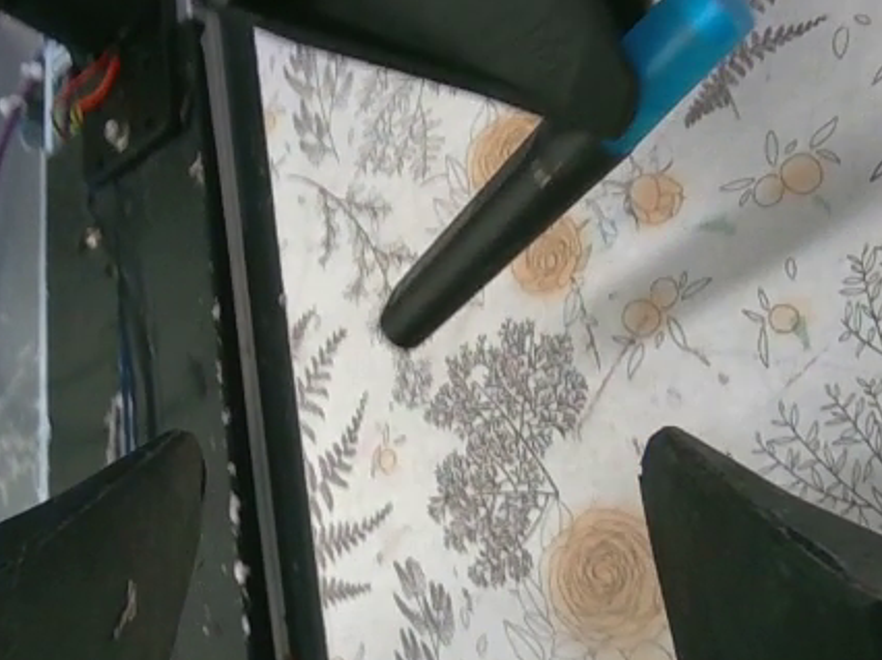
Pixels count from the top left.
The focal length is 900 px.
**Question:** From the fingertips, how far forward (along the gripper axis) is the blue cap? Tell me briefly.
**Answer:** Looks like 6.0 cm.

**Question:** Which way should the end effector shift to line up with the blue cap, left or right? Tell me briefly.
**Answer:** Right, judging by the image.

